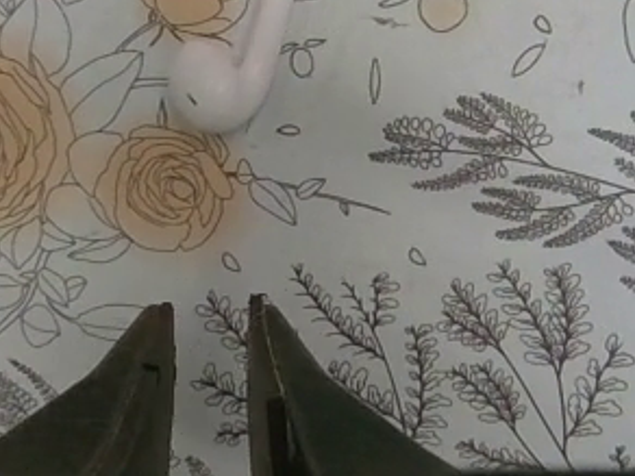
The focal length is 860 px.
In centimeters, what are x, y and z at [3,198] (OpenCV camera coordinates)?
(-6.7, -0.8, 17.5)

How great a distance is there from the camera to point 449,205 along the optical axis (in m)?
0.17

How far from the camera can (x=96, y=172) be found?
0.568 feet

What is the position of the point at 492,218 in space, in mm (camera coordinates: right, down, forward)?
(34, -4, 172)

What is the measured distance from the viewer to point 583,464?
0.599 ft

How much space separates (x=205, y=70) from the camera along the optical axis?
0.546ft

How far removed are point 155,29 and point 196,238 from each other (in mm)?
43

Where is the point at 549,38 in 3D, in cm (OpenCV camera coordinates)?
(4.3, -3.7, 16.4)

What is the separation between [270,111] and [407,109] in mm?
27

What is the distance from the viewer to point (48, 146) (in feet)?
0.57

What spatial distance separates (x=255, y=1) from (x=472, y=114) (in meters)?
0.05

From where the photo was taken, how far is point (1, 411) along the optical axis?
7.34 inches

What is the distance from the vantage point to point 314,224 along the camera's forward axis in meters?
0.17

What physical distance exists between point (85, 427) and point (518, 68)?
111 millimetres

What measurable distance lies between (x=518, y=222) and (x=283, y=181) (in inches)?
1.83

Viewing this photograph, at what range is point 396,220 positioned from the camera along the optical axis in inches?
6.81

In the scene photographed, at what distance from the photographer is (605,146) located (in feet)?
0.55

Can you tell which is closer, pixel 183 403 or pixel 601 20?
pixel 601 20

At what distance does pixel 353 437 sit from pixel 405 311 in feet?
0.29
